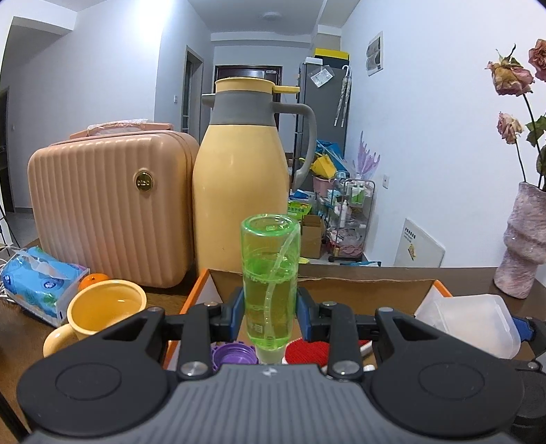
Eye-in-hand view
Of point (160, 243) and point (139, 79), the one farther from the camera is point (139, 79).
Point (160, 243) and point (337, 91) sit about nine feet from each other.
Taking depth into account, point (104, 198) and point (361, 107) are eight feet apart.
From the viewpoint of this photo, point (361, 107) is seven feet away.
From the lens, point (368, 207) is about six feet away.
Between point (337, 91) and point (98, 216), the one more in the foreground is point (98, 216).
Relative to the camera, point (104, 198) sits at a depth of one foot.
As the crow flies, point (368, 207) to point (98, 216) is six feet.
